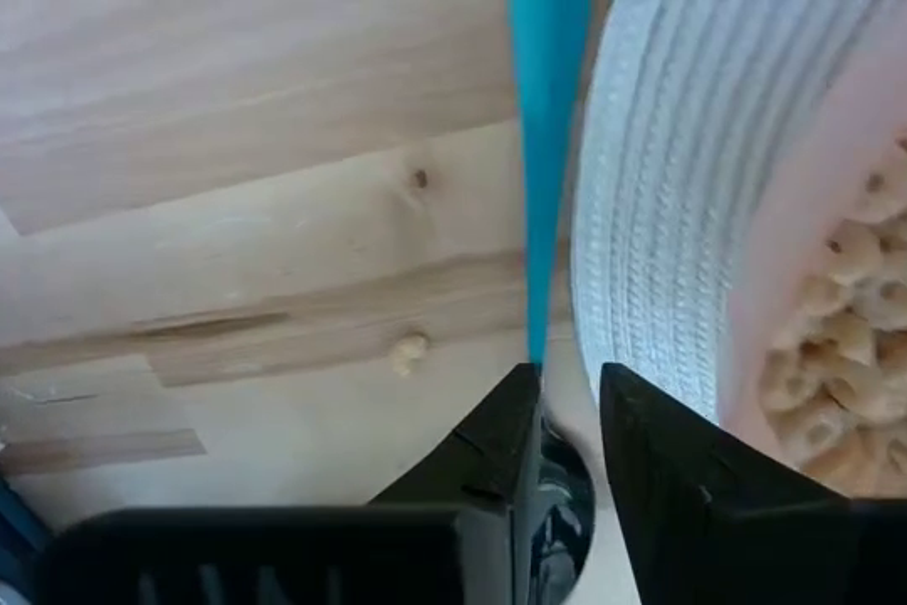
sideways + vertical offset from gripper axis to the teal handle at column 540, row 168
left by 0.008 meters, up by 0.039 meters
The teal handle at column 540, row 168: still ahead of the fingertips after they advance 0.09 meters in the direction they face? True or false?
false
